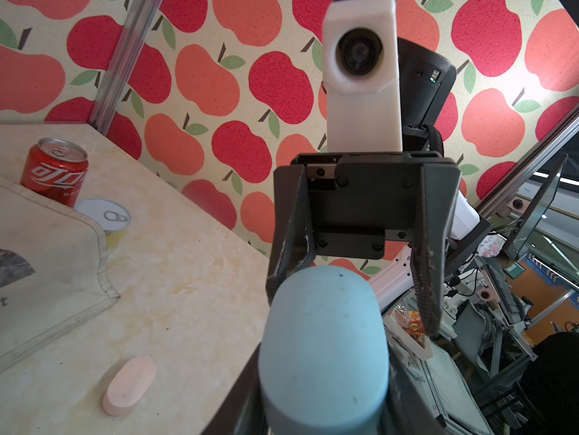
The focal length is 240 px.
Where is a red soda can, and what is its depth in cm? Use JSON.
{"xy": [55, 171], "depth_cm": 36.4}
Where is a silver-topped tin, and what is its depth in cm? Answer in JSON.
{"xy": [105, 218], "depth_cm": 40.4}
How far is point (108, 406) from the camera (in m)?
0.28
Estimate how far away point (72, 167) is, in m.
0.38
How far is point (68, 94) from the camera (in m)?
0.60
